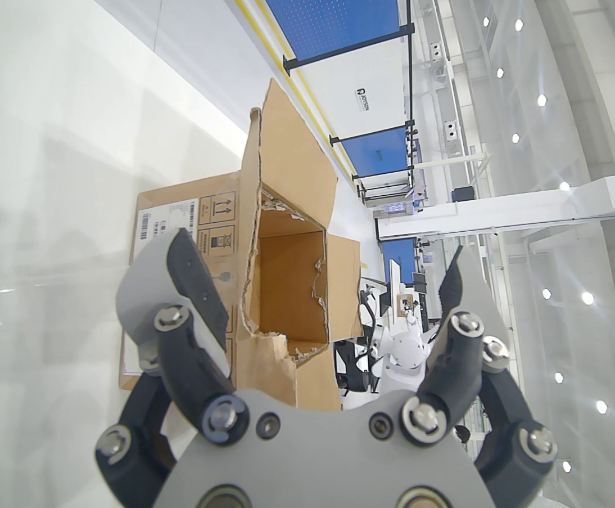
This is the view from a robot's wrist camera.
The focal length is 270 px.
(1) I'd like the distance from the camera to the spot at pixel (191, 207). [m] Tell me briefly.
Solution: 0.31 m, roughly.
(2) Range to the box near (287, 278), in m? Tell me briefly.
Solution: Its depth is about 0.58 m.
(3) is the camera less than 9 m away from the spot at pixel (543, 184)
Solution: yes
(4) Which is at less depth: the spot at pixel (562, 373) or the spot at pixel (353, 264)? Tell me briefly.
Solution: That's the spot at pixel (353, 264).
